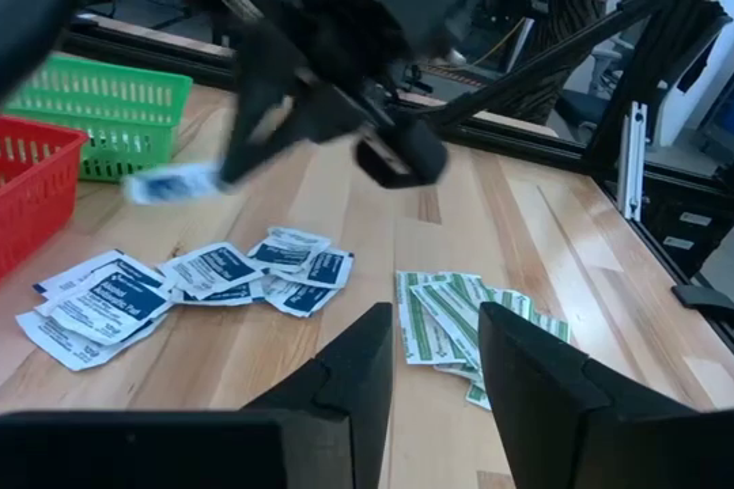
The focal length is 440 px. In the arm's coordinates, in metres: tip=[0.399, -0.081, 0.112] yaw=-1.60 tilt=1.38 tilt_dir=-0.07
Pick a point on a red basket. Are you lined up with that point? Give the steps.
Red basket: at (19, 154)
Going straight down, the gripper lands: below the picture
Error right in the picture ≈ -0.239 m
Error up in the picture ≈ 0.180 m
Picture right, in the arm's axes = (cos(yaw), sin(yaw)) = (cos(-1.60), sin(-1.60)) = (-0.029, -1.000)
Picture up, in the arm's axes = (-sin(yaw), cos(yaw)) = (1.000, -0.029)
Move = error right × picture right + error up × picture up = -0.239 × (-0.029, -1.000) + 0.180 × (1.000, -0.029) = (0.187, 0.234) m
Target = tip + move = (0.399, -0.081) + (0.187, 0.234) = (0.586, 0.153) m
Length of the move = √(0.187² + 0.234²) = 0.300 m
Lined up (within 0.02 m)? 0.300 ≥ 0.02, so no
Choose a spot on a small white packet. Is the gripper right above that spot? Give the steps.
Small white packet: at (212, 269)
Going straight down, the gripper lands: below the picture
Error right in the picture ≈ -0.108 m
Error up in the picture ≈ 0.146 m
Picture right, in the arm's axes = (cos(yaw), sin(yaw)) = (cos(-1.60), sin(-1.60)) = (-0.029, -1.000)
Picture up, in the arm's axes = (-sin(yaw), cos(yaw)) = (1.000, -0.029)
Move = error right × picture right + error up × picture up = -0.108 × (-0.029, -1.000) + 0.146 × (1.000, -0.029) = (0.149, 0.104) m
Target = tip + move = (0.399, -0.081) + (0.149, 0.104) = (0.548, 0.023) m
Length of the move = √(0.149² + 0.104²) = 0.182 m
Lined up (within 0.02 m)? 0.182 ≥ 0.02, so no
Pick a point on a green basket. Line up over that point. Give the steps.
Green basket: at (118, 102)
Going straight down, the gripper lands: below the picture
Error right in the picture ≈ -0.246 m
Error up in the picture ≈ 0.308 m
Picture right, in the arm's axes = (cos(yaw), sin(yaw)) = (cos(-1.60), sin(-1.60)) = (-0.029, -1.000)
Picture up, in the arm's axes = (-sin(yaw), cos(yaw)) = (1.000, -0.029)
Move = error right × picture right + error up × picture up = -0.246 × (-0.029, -1.000) + 0.308 × (1.000, -0.029) = (0.315, 0.237) m
Target = tip + move = (0.399, -0.081) + (0.315, 0.237) = (0.714, 0.156) m
Length of the move = √(0.315² + 0.237²) = 0.394 m
Lined up before moving (within 0.02 m)? 0.394 ≥ 0.02, so no
